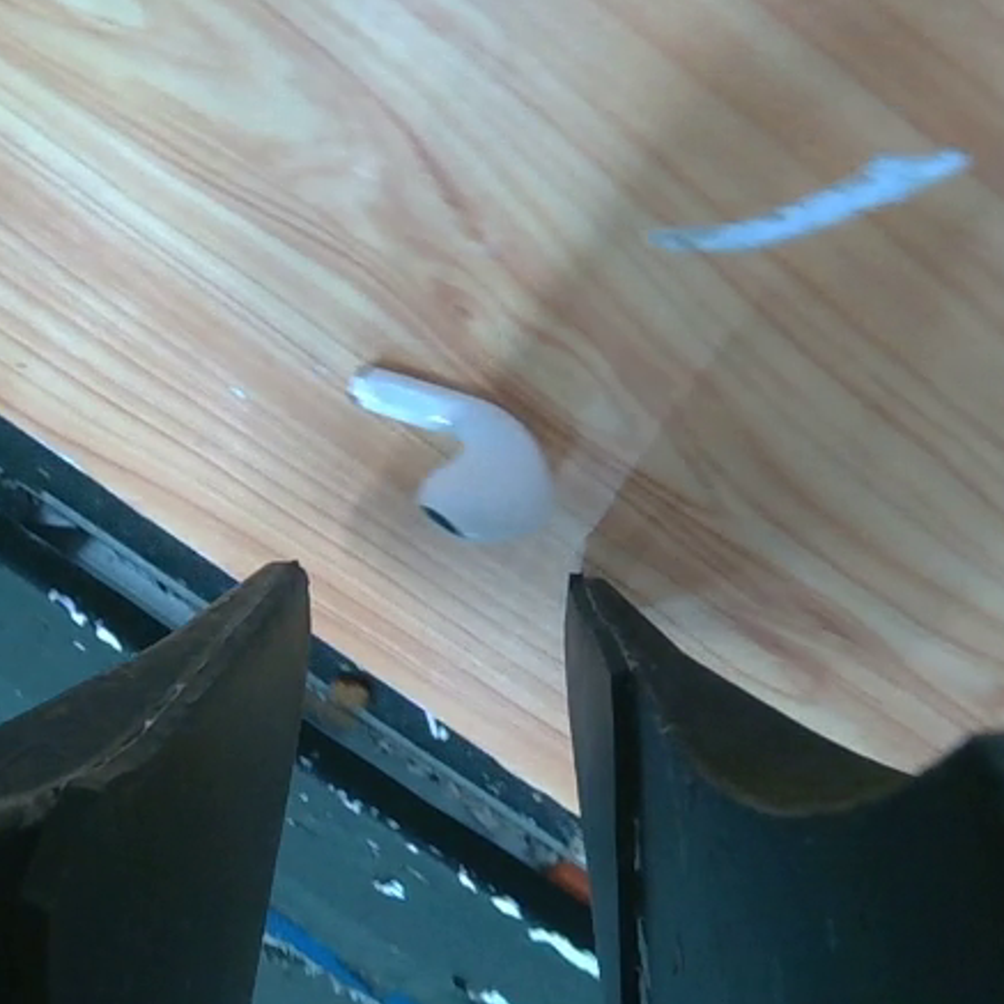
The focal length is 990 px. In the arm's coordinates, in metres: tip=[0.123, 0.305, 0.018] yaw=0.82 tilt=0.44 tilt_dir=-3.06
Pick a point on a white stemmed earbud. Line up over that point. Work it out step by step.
White stemmed earbud: pixel (485, 495)
Going straight down, the gripper lands at: (453, 557)
Error right in the image ≈ 0.006 m
Error up in the image ≈ 0.014 m
Image right, in the arm's axes = (cos(yaw), sin(yaw)) = (cos(0.82), sin(0.82)) = (0.682, 0.731)
Image up, in the arm's axes = (-sin(yaw), cos(yaw)) = (-0.731, 0.682)
Move = error right * image right + error up * image up = 0.006 * (0.682, 0.731) + 0.014 * (-0.731, 0.682) = (-0.006, 0.014) m
New position = tip + move = (0.123, 0.305) + (-0.006, 0.014) = (0.117, 0.319) m
Distance to move = sqrt((-0.006)^2 + 0.014^2) = 0.015 m
Lined up before moving (within 0.02 m)? 0.015 < 0.02, so yes
